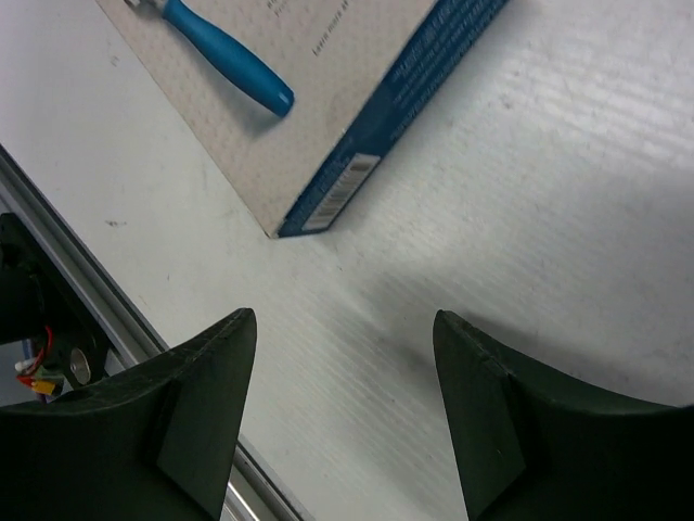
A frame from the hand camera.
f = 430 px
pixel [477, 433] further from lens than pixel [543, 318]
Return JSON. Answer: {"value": false}
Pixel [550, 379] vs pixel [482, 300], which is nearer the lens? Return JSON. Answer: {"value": "pixel [550, 379]"}
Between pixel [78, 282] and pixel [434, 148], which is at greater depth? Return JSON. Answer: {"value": "pixel [78, 282]"}
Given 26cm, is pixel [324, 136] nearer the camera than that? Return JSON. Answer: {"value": true}
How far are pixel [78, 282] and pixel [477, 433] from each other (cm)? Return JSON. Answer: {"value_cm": 33.4}
